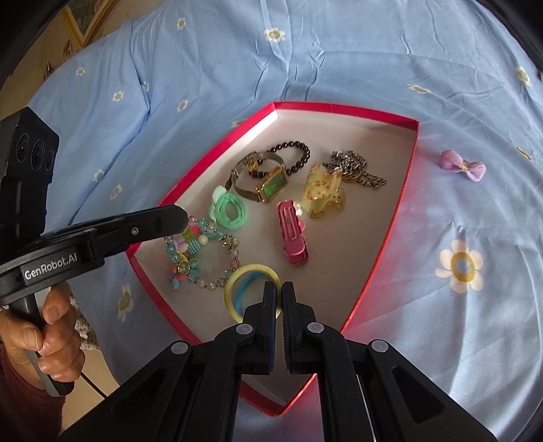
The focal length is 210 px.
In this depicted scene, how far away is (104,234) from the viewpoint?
0.079 m

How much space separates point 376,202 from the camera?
0.160 metres

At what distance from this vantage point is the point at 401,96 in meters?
0.221

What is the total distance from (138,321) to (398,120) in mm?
352

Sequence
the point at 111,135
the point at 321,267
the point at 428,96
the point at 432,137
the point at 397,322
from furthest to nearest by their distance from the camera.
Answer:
the point at 111,135, the point at 428,96, the point at 432,137, the point at 321,267, the point at 397,322

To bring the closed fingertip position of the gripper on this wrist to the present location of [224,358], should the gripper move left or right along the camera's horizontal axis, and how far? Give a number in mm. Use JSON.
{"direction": "left", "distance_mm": 19}

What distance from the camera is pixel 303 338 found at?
0.253 ft

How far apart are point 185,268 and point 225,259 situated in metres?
0.039

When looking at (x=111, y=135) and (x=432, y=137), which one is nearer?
(x=432, y=137)

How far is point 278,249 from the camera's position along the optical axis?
0.162 meters

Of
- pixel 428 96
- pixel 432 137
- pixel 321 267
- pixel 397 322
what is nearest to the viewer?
pixel 397 322

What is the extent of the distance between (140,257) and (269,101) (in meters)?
0.350

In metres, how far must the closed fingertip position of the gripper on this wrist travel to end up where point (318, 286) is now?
0.029

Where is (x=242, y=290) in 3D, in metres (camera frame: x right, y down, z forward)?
(-0.023, 0.040, 0.141)

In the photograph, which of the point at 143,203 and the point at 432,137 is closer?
the point at 432,137

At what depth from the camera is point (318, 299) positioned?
0.132 m

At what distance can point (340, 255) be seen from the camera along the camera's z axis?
14.5 cm

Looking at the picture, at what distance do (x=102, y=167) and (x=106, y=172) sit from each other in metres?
0.027

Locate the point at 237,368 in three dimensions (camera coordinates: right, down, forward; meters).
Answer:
(-0.014, 0.051, 0.066)

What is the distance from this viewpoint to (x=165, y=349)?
6.2 cm

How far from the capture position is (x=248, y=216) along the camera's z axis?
7.46 inches

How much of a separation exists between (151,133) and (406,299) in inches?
26.48

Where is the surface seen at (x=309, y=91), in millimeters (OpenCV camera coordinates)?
(55, -236, 288)

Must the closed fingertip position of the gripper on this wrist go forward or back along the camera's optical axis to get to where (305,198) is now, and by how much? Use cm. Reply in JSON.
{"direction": "forward", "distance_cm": 2.5}

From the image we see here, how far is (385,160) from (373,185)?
1.56 inches

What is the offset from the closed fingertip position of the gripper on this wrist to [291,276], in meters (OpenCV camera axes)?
(0.010, -0.005, 0.017)

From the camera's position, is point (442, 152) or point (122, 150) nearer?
point (442, 152)
